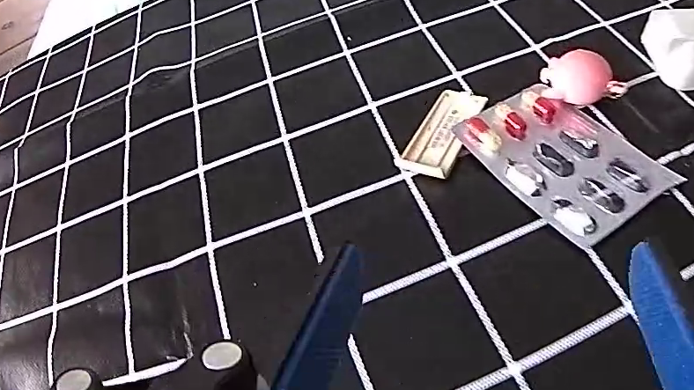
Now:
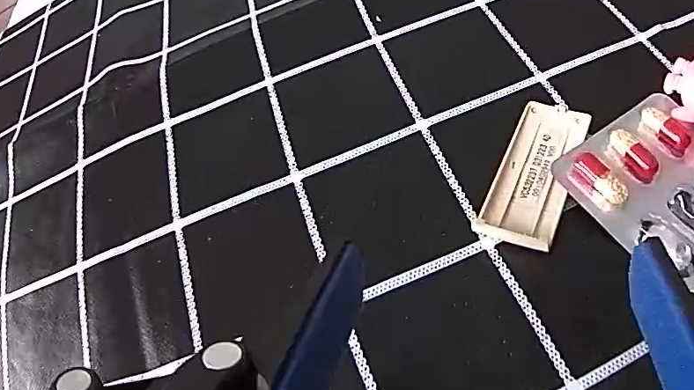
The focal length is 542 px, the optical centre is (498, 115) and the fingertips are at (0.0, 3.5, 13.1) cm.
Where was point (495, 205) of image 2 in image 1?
[413, 151]
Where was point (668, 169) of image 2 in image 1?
[535, 129]
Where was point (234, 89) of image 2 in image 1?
[245, 85]
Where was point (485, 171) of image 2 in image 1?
[409, 130]
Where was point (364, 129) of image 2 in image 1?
[333, 109]
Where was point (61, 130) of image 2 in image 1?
[106, 116]
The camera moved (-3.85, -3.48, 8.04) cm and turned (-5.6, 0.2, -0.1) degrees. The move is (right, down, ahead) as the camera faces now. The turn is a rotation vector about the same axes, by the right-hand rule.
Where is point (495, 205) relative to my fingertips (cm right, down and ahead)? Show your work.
Match in image 1: (413, 151)
Lens distortion: small
With the camera's turn undone = (413, 151) rotated by (5.6, -0.2, 0.1) degrees = (411, 98)
Disparity in y = 98 - 205 = -107 px
Pixels from centre = 98 - 115 = -17 px
Depth = (focal length · move down - pixels from centre · move ahead) / disparity = (542 · (-3.48) - (-17) · 8.04) / (-107) = (-1886.16 - (-136.68)) / (-107) = -1749.48 / (-107) = 16.4 cm
Right of the camera = (x - centre x) · depth / focal length = (495 - 498) · 16.4 / 542 = -0.1 cm
Down from the camera = (y - centre y) · depth / focal length = (205 - 115) · 16.4 / 542 = 2.7 cm
From the fingertips = (right, down, depth) - fingertips = (-0.1, 2.7, 16.4) - (0.0, 3.5, 13.1) = (-0.1, -0.8, 3.3) cm
Between the fingers? no
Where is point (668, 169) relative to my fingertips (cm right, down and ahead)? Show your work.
Match in image 1: (535, 129)
Lens distortion: small
With the camera's turn undone = (535, 129) rotated by (5.6, -0.2, 0.1) degrees = (533, 76)
Disparity in x = 533 - 668 = -135 px
Pixels from centre = 533 - 498 = 35 px
Depth = (focal length · move right - pixels from centre · move ahead) / disparity = (542 · (-3.85) - 35 · 8.04) / (-135) = (-2086.7 - 281.4) / (-135) = -2368.1 / (-135) = 17.5 cm
Right of the camera ≈ 5.7 cm
Down from the camera ≈ 1.8 cm
From the fingertips = (right, down, depth) - fingertips = (5.7, 1.8, 17.5) - (0.0, 3.5, 13.1) = (5.7, -1.7, 4.4) cm
Between the fingers? no
